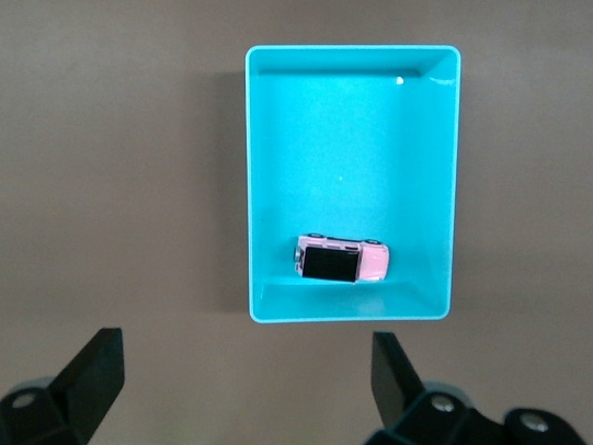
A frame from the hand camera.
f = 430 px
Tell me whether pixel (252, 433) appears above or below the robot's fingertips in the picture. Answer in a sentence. Pixel (252, 433) appears below the robot's fingertips in the picture.
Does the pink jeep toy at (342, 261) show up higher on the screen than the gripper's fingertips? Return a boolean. True.
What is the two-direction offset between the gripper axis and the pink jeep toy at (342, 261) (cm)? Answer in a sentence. To line the gripper up with the pink jeep toy at (342, 261) in its own frame, it should move 9.6cm to the right and 8.1cm down.
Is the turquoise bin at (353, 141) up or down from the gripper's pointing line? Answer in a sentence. For pointing at the turquoise bin at (353, 141), the required vertical shift in the tool frame is up.
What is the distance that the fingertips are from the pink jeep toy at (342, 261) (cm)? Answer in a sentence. The gap from the gripper tips to the pink jeep toy at (342, 261) is around 39.5cm.
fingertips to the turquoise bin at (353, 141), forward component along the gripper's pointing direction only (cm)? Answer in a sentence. Depth-wise, along the approach, the turquoise bin at (353, 141) lies in front of the fingers by 42.9cm.
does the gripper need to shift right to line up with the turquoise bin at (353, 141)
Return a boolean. true
